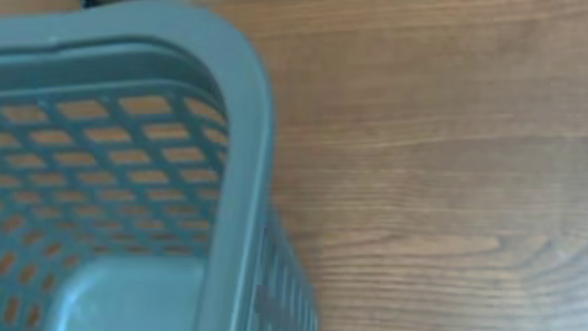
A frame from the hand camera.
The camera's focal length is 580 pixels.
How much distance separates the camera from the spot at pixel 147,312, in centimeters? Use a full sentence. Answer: Looking through the camera, the spot at pixel 147,312 is about 47.8 centimeters away.
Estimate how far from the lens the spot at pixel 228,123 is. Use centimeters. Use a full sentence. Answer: The range from the camera to the spot at pixel 228,123 is 21.2 centimeters.
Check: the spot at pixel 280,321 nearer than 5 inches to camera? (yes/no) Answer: no
